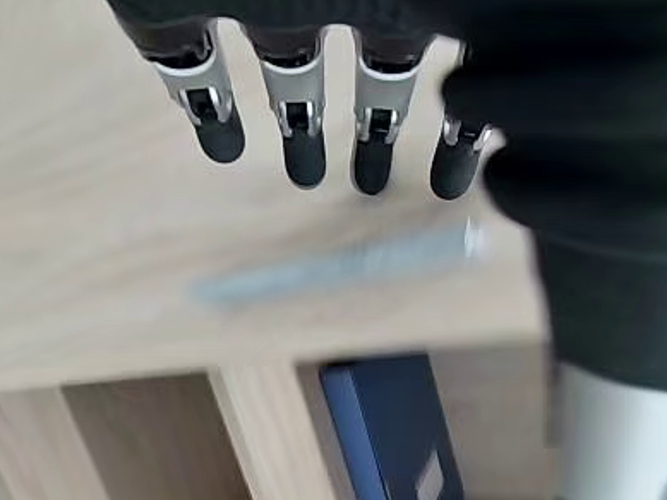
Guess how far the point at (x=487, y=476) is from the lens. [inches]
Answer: 27.3 in
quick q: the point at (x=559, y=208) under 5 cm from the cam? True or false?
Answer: false
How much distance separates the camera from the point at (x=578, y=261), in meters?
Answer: 0.069 m
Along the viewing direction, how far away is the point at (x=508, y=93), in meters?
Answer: 0.066 m
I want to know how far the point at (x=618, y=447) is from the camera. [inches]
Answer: 2.8 in
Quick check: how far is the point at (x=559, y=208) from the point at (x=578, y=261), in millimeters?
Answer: 8 mm
